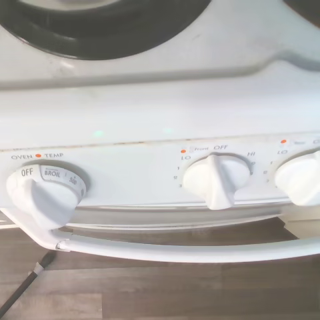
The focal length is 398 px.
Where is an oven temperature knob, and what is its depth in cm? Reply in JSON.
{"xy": [40, 194], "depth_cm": 28.8}
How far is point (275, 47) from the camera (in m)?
0.273
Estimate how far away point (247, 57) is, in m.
0.272
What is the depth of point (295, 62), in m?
0.271
